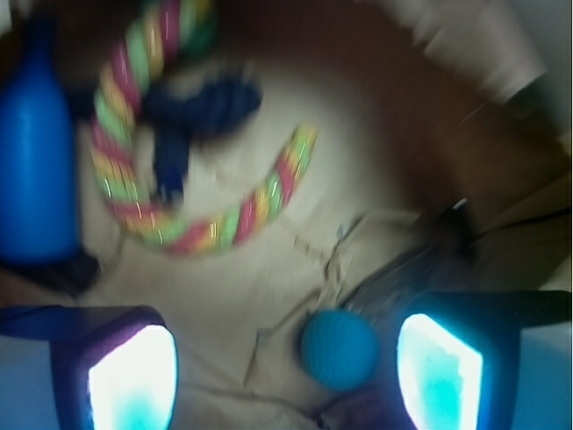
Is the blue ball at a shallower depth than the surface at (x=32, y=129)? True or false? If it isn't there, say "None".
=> false
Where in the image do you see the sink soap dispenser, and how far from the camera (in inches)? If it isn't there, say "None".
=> None
